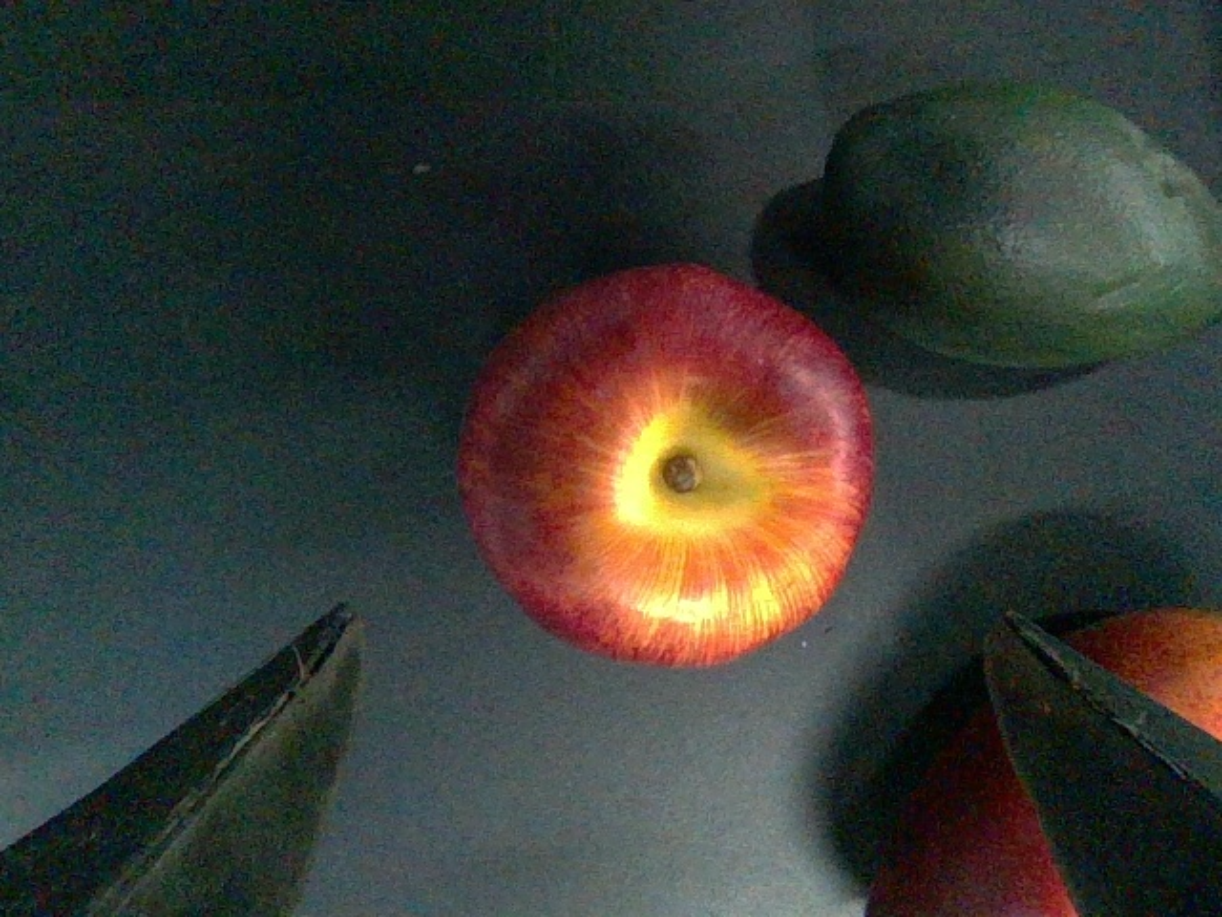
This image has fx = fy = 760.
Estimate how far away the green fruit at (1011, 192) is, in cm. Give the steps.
True size ≈ 5.9 cm
Opposite edges: (1011, 85), (1011, 367)
Size in pixels = 367 - 85 = 282 px
Distance = focal length × true size / size in pixels = 760 × 5.9 / 282 = 15.9 cm
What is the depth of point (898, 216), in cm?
15.8
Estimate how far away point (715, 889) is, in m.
0.20
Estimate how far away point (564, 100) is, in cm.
19.7
